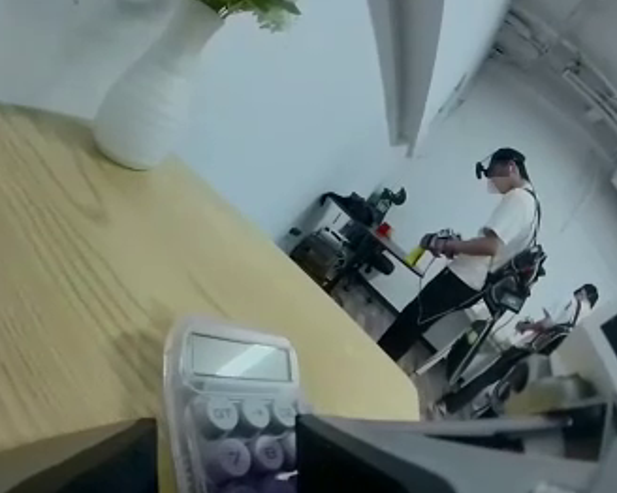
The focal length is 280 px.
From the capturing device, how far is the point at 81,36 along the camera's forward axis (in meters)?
0.233

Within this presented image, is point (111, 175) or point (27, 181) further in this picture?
point (111, 175)

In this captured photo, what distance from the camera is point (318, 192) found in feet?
5.357

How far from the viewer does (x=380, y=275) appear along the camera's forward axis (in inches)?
134.63

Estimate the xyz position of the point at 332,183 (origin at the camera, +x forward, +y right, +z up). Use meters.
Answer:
(1.728, 0.145, 0.373)

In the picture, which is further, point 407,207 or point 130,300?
point 407,207

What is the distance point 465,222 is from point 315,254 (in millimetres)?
1818

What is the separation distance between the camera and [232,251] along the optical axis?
0.966 feet

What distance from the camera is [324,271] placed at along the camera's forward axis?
2351mm

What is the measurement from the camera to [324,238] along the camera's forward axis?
2.410m

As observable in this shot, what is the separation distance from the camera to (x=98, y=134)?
0.802 feet

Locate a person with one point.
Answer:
(499, 239)

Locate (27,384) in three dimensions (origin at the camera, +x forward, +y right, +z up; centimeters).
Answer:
(6.7, -10.6, -5.5)

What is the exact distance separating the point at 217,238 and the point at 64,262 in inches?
6.97

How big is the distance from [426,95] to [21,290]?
1.731 metres

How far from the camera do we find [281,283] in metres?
0.318

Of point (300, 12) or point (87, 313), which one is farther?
point (300, 12)

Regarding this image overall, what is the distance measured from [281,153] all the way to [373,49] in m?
0.518
